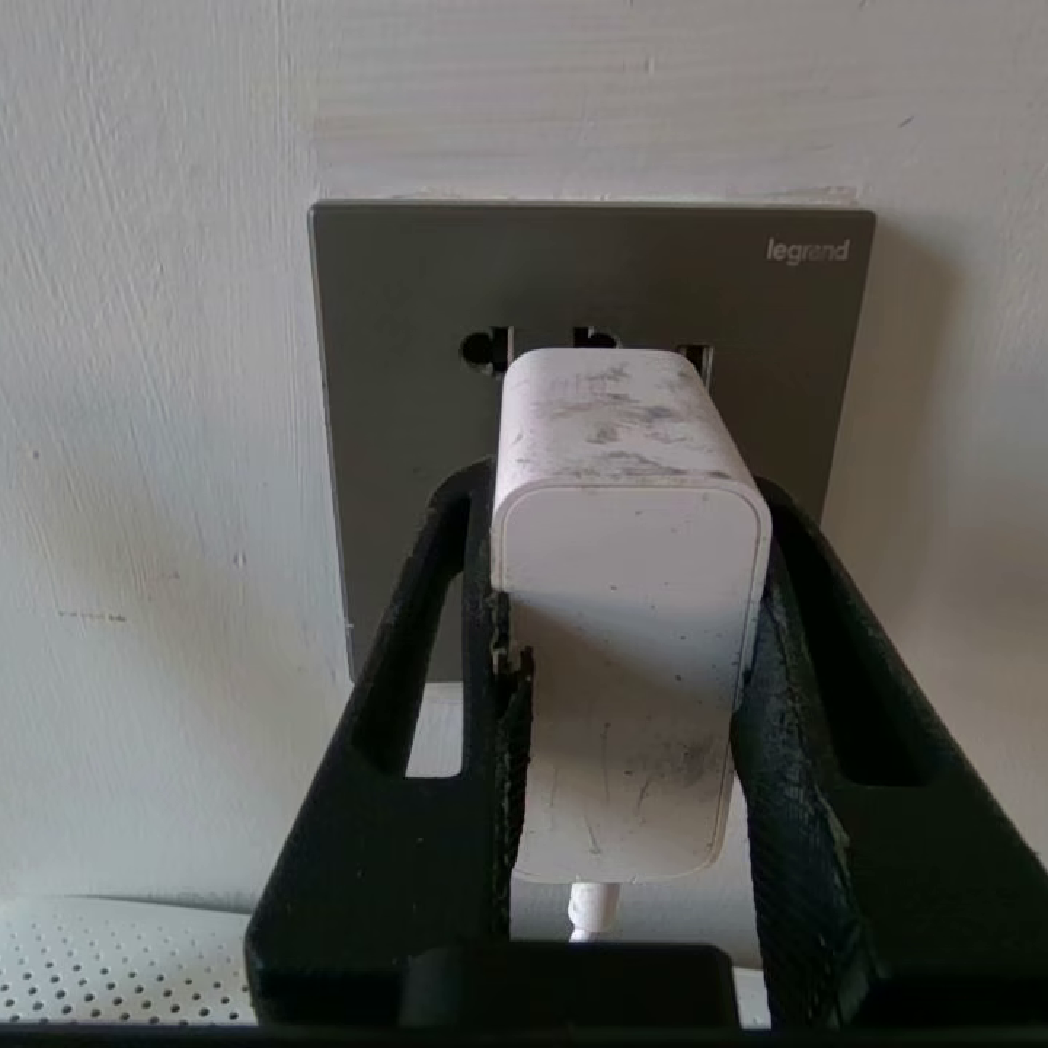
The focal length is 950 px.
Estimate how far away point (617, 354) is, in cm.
13.8
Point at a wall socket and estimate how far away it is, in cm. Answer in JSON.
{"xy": [412, 366], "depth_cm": 16.1}
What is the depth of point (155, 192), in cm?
15.5
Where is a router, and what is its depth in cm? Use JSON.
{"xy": [80, 959], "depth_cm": 20.3}
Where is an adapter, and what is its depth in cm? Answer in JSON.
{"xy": [628, 581], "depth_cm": 10.3}
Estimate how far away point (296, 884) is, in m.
0.071
